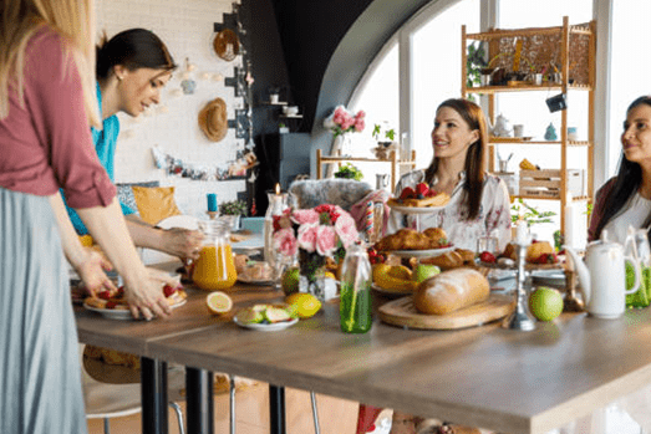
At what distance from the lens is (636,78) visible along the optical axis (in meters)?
6.15

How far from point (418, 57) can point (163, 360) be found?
6082mm

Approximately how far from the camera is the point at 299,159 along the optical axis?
7713 mm

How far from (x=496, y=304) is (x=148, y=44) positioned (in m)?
1.43

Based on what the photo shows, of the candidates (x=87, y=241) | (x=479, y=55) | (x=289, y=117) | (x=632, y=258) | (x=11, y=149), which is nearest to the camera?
(x=11, y=149)

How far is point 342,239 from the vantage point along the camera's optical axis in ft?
6.86

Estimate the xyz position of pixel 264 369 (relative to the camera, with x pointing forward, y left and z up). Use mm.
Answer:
(1597, 110, -276)

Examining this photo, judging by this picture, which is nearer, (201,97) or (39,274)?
(39,274)

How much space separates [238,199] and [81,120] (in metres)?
5.71

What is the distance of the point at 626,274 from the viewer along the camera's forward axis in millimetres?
2077

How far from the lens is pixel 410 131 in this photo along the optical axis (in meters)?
7.60

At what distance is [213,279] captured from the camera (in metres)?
2.34

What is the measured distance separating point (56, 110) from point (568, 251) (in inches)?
45.9

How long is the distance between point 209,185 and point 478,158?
3.89m

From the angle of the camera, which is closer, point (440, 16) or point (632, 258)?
point (632, 258)

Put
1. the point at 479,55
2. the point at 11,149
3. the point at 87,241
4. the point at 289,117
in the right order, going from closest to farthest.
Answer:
the point at 11,149, the point at 87,241, the point at 479,55, the point at 289,117

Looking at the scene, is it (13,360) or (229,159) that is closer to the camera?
(13,360)

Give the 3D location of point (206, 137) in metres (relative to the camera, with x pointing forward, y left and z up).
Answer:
(7.14, 0.97, 0.64)

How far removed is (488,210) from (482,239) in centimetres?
126

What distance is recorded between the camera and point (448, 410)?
1.36 meters

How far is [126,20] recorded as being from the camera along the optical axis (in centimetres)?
650

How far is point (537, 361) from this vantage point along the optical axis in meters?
1.59

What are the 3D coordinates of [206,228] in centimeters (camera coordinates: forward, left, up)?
(231, 31, -3)
